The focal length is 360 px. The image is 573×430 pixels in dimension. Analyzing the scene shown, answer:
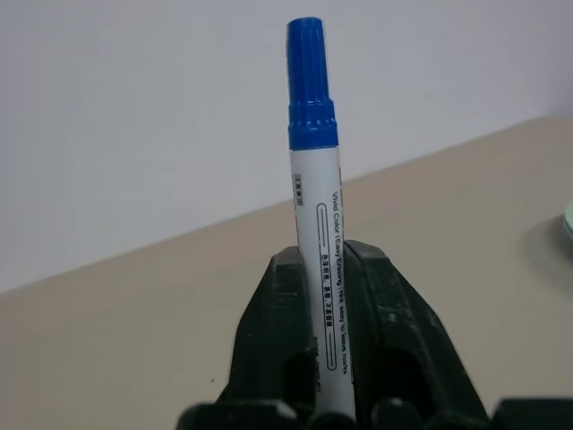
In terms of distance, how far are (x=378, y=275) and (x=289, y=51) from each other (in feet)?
0.18

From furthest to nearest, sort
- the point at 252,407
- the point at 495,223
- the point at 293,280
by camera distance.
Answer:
the point at 495,223 > the point at 293,280 > the point at 252,407

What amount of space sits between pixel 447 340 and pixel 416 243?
0.35 m

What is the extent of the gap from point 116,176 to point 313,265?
579mm

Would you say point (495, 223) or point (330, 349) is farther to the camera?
point (495, 223)

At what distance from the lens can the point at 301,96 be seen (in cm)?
8.4

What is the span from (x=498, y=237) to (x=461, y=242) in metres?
0.04

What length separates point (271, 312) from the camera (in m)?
0.07

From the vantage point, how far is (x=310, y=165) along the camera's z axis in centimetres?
8.5

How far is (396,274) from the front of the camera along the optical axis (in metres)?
0.07

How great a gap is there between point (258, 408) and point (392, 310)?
29 mm

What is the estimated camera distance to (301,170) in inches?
3.40

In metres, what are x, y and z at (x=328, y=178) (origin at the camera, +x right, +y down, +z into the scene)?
(0.010, -0.009, 0.086)

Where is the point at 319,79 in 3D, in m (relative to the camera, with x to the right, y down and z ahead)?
(0.008, -0.033, 0.083)

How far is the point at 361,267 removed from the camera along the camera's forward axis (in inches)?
3.07

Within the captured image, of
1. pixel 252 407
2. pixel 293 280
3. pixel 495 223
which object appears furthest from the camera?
pixel 495 223

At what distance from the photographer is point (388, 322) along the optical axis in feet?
0.21

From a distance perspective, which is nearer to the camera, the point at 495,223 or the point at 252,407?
the point at 252,407

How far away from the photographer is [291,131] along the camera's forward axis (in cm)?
8.6

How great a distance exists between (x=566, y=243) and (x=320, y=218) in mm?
354

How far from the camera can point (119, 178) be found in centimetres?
58.5

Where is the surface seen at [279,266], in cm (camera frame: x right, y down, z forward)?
(-0.2, 1.1, 8.0)

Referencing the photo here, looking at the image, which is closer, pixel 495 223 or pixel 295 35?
pixel 295 35
